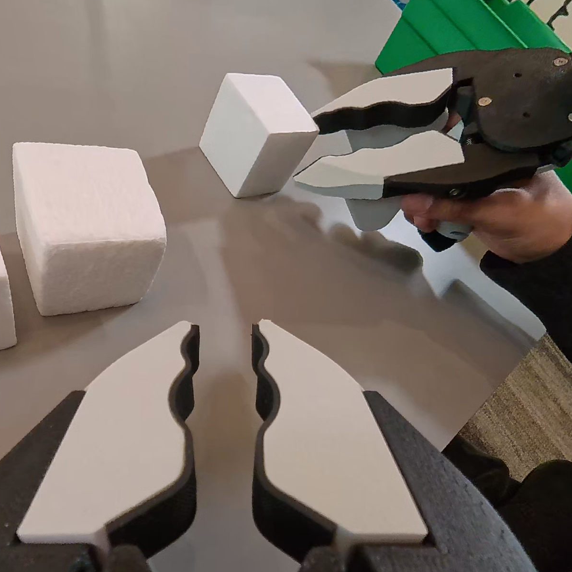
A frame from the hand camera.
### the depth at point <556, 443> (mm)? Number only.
1602

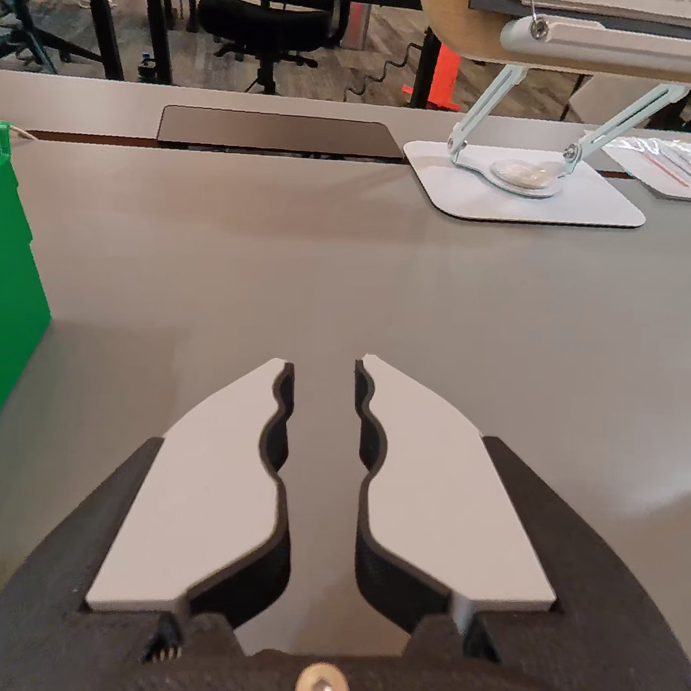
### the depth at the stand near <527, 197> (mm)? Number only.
468

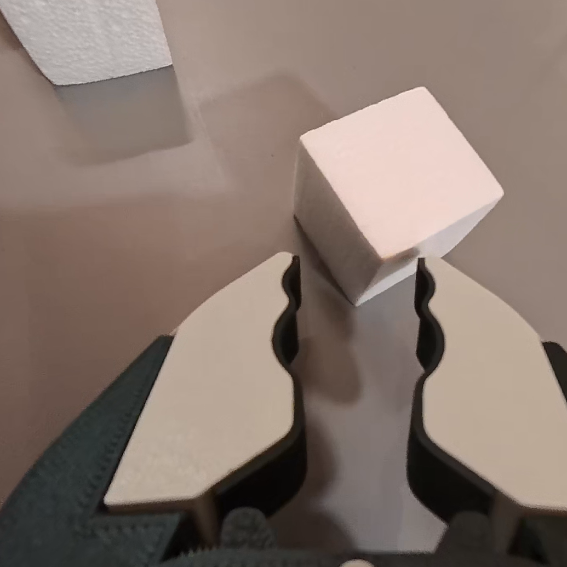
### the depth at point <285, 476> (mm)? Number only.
74

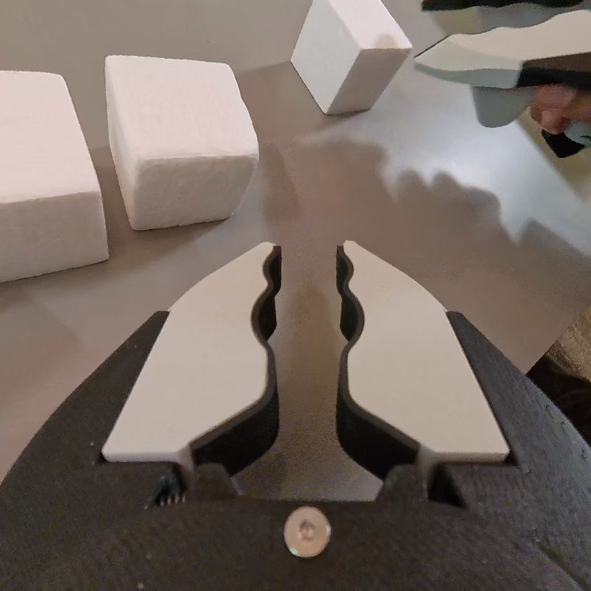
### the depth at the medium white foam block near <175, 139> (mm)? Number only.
137

